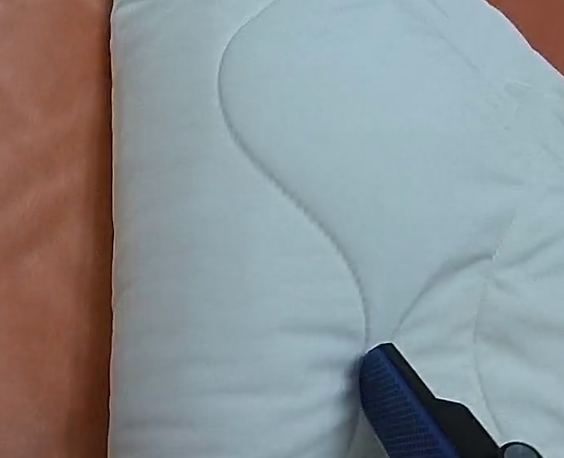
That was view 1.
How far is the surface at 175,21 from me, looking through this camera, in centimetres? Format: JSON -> {"answer_cm": 15.7}
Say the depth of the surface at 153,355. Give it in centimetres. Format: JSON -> {"answer_cm": 11.7}
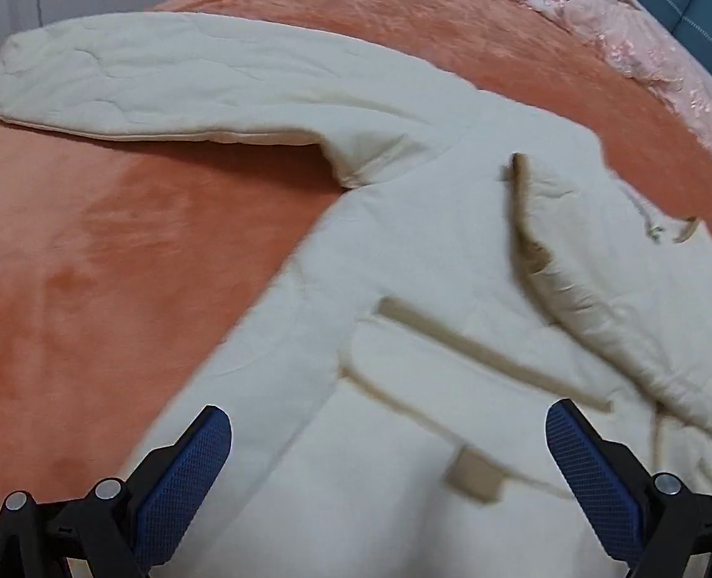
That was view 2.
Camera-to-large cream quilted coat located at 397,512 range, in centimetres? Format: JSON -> {"answer_cm": 12.3}
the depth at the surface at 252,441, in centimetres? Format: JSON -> {"answer_cm": 12.6}
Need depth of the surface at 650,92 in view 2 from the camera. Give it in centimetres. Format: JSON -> {"answer_cm": 78.4}
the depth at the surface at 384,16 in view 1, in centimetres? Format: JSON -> {"answer_cm": 17.8}
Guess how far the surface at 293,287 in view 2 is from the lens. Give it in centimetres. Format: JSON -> {"answer_cm": 16.4}
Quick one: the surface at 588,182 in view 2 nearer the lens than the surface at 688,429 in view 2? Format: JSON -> {"answer": false}
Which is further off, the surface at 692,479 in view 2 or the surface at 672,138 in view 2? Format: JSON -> {"answer": "surface at 672,138 in view 2"}
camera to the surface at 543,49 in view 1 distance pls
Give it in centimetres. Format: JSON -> {"answer_cm": 46.7}
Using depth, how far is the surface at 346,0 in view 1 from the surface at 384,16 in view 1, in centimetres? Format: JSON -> {"answer_cm": 1.6}
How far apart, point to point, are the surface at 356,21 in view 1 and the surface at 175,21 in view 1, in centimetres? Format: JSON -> {"answer_cm": 6.4}
